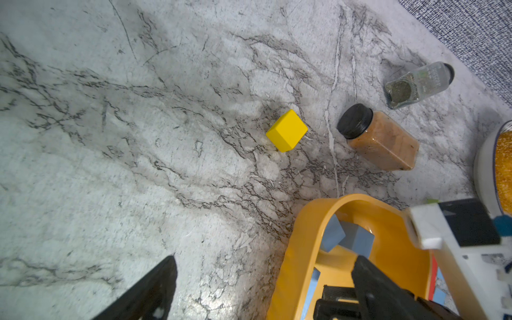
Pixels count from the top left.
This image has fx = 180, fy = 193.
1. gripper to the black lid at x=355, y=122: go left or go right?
Right.
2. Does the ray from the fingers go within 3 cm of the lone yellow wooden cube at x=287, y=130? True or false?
False.
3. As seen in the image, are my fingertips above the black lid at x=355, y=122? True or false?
False.
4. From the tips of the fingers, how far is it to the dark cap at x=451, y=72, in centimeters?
38.8 cm.
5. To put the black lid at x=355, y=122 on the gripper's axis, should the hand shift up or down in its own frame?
Up.
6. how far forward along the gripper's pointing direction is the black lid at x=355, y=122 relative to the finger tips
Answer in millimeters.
151 mm.
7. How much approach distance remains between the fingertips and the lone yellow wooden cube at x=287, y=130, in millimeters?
121 mm.
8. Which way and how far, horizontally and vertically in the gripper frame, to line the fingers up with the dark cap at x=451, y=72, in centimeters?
29.2 cm to the right / 8.1 cm up.
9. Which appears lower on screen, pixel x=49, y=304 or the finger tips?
Pixel x=49, y=304.
